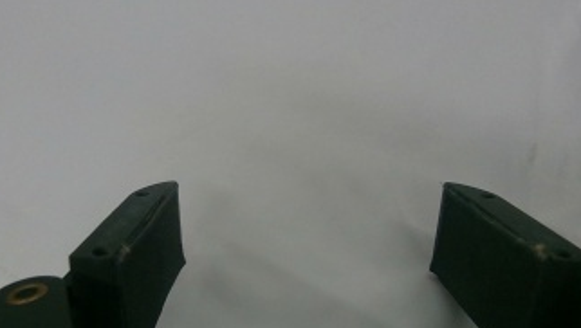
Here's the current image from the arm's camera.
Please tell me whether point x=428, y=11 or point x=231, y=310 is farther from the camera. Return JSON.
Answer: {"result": "point x=428, y=11"}
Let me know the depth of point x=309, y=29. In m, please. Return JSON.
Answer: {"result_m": 0.167}
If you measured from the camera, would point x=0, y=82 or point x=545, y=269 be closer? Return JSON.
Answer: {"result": "point x=545, y=269"}
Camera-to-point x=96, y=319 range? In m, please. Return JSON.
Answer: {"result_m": 0.064}
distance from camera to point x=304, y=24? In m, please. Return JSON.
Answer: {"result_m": 0.169}
